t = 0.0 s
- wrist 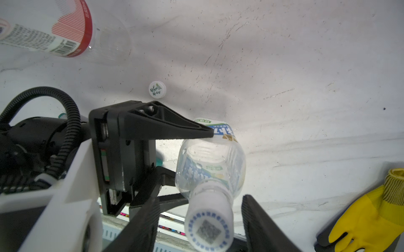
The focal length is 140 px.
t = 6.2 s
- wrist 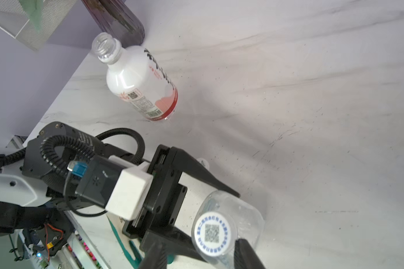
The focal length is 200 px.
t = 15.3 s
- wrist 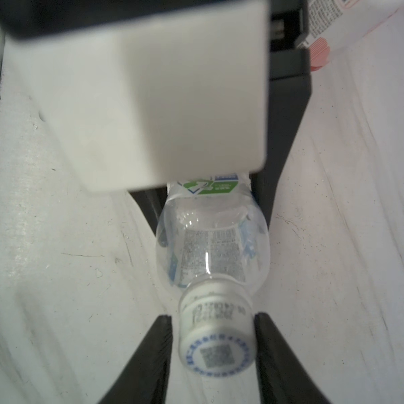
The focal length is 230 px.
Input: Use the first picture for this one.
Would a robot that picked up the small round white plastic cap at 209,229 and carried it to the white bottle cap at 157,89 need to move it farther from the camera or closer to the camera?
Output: farther
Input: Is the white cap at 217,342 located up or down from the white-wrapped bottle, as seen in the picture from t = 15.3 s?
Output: down
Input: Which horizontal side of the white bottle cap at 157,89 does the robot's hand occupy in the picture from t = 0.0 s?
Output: right
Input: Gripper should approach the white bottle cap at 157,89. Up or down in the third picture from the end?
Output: up
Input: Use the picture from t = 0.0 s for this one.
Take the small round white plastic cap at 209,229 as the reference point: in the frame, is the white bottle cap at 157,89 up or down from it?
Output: up
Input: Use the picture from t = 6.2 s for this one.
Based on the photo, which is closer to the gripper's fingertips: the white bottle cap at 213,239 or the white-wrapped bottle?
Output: the white bottle cap
